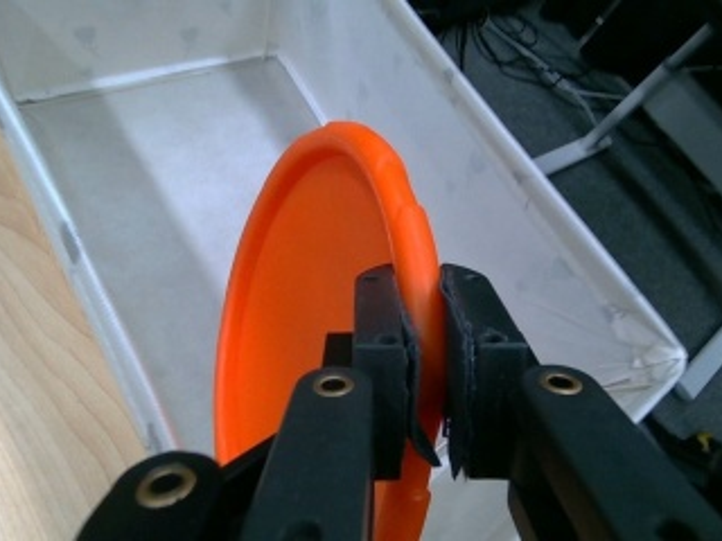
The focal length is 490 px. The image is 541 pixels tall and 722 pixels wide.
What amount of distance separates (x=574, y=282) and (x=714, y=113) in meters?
1.40

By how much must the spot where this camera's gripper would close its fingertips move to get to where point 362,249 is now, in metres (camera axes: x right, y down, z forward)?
(-0.012, -0.014, 0.062)

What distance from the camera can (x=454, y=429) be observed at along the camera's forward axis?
8.3cm

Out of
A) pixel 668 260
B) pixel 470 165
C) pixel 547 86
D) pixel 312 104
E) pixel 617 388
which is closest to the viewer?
pixel 617 388

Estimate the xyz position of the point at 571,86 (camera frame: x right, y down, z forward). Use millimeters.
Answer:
(806, -702, 1834)

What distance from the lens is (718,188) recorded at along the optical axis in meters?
1.44

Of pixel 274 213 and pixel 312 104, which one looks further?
pixel 312 104

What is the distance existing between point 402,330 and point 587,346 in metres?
0.32

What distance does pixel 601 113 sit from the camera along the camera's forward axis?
71.30 inches

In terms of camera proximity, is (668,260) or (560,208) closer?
(560,208)

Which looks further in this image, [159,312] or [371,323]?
[159,312]

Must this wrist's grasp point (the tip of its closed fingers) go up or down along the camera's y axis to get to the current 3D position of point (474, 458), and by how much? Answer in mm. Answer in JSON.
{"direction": "down", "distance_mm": 24}

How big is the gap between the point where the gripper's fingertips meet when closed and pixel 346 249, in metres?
0.07

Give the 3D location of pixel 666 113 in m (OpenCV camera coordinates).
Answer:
(0.931, -0.478, 1.450)

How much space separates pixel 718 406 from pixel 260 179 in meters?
1.59

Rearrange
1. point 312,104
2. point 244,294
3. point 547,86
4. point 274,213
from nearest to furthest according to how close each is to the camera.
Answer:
point 274,213
point 244,294
point 312,104
point 547,86

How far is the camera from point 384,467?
3.14 inches

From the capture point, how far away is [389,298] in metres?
0.10

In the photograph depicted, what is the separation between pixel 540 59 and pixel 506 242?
1.77 meters

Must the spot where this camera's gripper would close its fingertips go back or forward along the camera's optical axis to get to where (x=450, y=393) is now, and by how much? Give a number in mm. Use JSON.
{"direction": "back", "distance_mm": 25}

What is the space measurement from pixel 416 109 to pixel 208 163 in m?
0.20

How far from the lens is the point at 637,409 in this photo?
0.29 meters

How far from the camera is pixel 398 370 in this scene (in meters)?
0.08

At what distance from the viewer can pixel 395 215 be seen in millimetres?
114

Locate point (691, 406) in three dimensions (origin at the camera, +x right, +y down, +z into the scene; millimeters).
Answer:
(976, 403, 1403)

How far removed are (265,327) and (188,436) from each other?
186 millimetres

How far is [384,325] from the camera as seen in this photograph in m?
0.08
